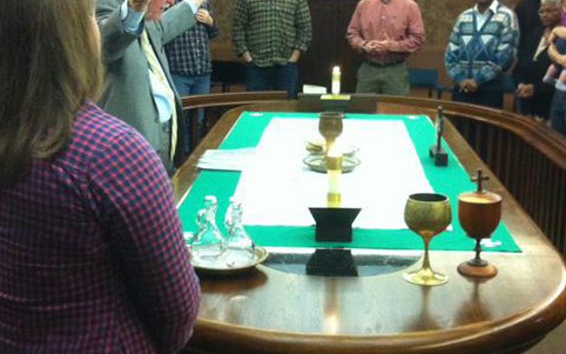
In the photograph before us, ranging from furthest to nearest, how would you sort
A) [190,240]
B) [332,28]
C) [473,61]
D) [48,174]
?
[332,28]
[473,61]
[190,240]
[48,174]

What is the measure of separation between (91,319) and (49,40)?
421 mm

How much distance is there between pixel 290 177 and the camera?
3.03 metres

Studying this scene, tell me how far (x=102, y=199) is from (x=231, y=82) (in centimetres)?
709

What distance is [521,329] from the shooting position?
1.82 m

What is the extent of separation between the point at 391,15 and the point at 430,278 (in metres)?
4.67

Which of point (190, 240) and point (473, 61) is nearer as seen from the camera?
point (190, 240)

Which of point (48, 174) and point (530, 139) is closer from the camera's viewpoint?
point (48, 174)

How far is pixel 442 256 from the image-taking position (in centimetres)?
220

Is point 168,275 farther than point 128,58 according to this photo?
No

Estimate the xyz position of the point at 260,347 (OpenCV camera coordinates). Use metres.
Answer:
(-0.04, 0.33, 1.74)

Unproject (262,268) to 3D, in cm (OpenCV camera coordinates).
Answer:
(-5, 21, 210)

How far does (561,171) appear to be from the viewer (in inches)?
161

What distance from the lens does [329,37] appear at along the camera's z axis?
9429mm

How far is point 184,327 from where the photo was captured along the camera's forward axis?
4.73 feet

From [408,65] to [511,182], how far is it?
4731 millimetres

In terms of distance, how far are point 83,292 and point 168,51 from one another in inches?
196

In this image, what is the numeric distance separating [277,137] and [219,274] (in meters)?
1.83

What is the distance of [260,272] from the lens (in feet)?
6.81

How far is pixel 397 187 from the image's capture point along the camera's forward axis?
288cm

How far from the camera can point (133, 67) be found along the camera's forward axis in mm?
3129

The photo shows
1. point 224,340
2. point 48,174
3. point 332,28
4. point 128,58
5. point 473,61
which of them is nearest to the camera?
point 48,174

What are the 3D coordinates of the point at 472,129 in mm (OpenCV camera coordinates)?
(1163, -288, 5509)
